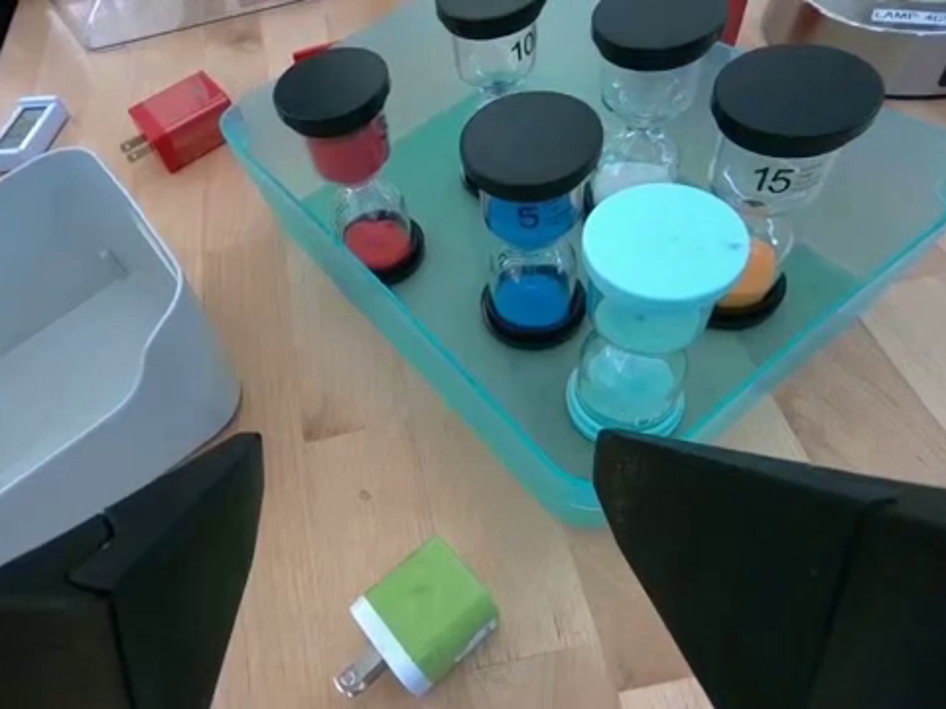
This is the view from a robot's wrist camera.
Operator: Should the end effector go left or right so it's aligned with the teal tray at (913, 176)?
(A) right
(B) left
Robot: (A)
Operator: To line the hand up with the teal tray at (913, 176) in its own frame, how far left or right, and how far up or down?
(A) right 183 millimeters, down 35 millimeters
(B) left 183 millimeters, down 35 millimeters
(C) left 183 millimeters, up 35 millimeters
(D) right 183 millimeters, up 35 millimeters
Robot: (D)
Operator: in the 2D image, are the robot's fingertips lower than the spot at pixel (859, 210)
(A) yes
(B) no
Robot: (A)
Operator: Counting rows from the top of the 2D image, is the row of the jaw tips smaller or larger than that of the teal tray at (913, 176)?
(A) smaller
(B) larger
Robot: (B)
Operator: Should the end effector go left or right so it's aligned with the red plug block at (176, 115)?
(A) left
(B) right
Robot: (A)
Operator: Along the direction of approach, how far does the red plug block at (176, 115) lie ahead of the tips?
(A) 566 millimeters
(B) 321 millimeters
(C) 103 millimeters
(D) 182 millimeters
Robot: (B)
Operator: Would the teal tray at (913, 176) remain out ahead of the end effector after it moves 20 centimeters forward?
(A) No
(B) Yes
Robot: (A)
